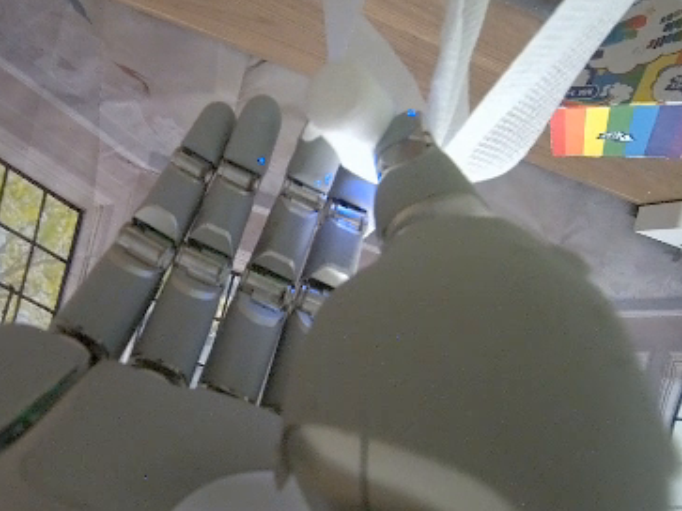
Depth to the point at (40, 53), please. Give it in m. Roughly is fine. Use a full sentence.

The estimated depth of the point at (40, 53) from the camera is 0.50 m.

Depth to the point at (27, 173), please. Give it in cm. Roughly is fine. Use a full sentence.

The range from the camera to the point at (27, 173) is 49 cm.

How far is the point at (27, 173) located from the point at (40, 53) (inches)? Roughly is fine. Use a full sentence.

The segment joining the point at (27, 173) and the point at (40, 53) has a length of 6 in.

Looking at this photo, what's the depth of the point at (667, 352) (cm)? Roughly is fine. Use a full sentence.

The camera sees the point at (667, 352) at a depth of 92 cm.

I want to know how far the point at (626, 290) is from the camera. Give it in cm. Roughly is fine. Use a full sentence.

The point at (626, 290) lies at roughly 89 cm from the camera.

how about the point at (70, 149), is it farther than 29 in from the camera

no

